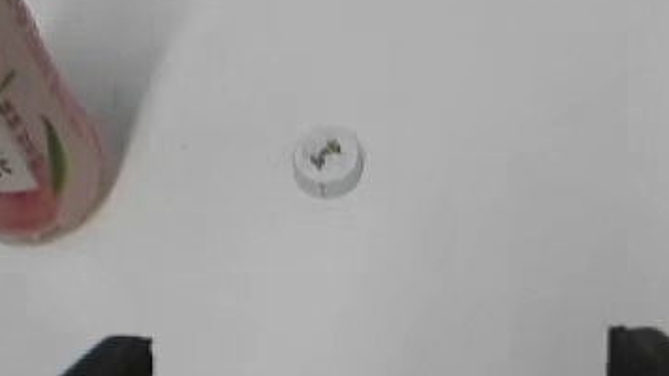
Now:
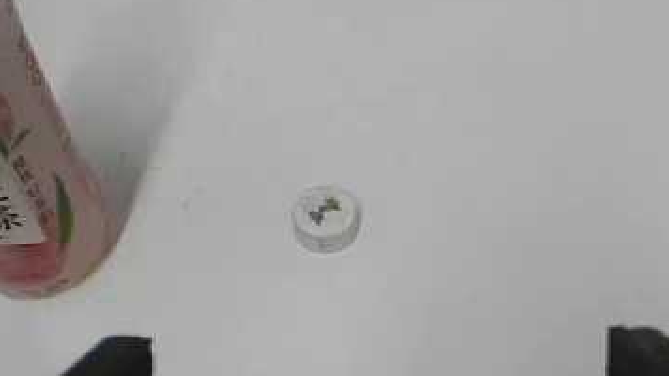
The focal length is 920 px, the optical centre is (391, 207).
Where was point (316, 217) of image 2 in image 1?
[317, 160]
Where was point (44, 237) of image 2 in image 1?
[35, 184]
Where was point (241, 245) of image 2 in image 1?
[241, 190]
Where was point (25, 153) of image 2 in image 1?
[11, 96]
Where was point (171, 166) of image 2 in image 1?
[168, 106]
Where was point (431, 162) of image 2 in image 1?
[439, 104]
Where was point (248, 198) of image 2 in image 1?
[249, 140]
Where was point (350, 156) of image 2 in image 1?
[354, 97]
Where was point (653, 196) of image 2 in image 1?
out of view
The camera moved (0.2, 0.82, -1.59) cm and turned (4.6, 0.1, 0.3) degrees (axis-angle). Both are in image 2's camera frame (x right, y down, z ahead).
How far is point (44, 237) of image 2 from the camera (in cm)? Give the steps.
Match in image 1: (35, 184)
Lens distortion: small
Corrected for the turn = (35, 184) rotated by (-4.6, -0.1, -0.3) degrees = (33, 260)
Disparity in y = 260 - 237 = 23 px
Pixels from centre = 260 - 207 = 53 px
Depth = (focal length × move down - pixels from centre × move ahead) / disparity = (920 × 0.82 - 53 × (-1.59)) / 23 = (754.4 - (-84.27)) / 23 = 838.67 / 23 = 36.5 cm
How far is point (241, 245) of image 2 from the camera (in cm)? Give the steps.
Match in image 1: (241, 190)
Lens distortion: small
Corrected for the turn = (241, 190) rotated by (-4.6, -0.1, -0.3) degrees = (239, 265)
Disparity in y = 265 - 245 = 20 px
Pixels from centre = 265 - 207 = 58 px
Depth = (focal length × move down - pixels from centre × move ahead) / disparity = (920 × 0.82 - 58 × (-1.59)) / 20 = (754.4 - (-92.22)) / 20 = 846.62 / 20 = 42.3 cm
